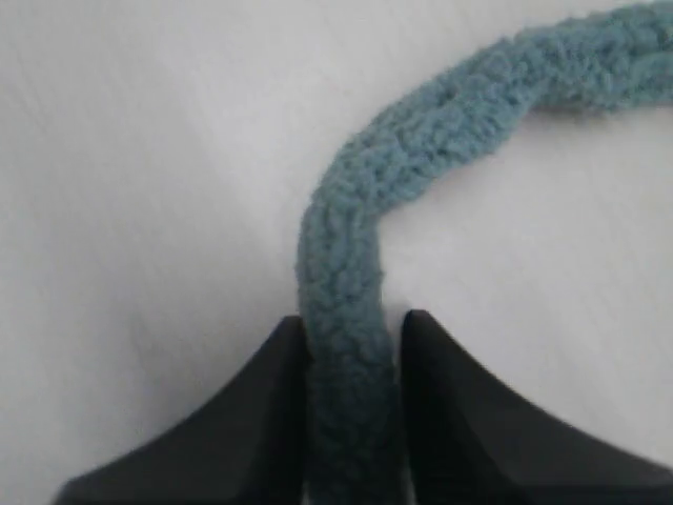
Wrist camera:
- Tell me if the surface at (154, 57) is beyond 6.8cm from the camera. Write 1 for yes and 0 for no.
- 1
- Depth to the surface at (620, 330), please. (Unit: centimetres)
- 13.6cm
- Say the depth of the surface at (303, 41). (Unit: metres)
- 0.140m
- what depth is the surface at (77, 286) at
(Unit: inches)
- 5.0in
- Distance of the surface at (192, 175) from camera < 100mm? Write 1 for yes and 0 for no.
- 0
